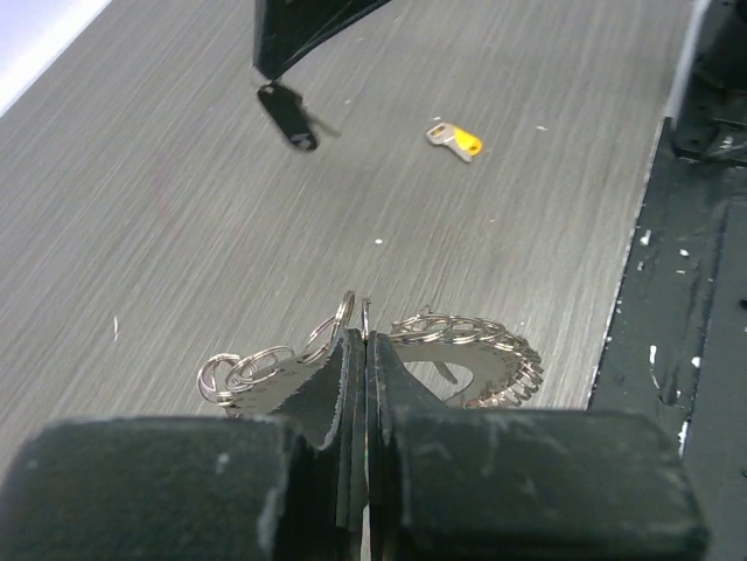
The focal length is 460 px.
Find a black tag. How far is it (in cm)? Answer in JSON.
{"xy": [281, 102], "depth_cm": 24.0}
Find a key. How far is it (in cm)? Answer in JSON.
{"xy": [465, 145], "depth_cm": 41.7}
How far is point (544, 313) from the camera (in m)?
0.342
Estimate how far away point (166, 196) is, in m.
0.448
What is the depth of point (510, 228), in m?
0.378
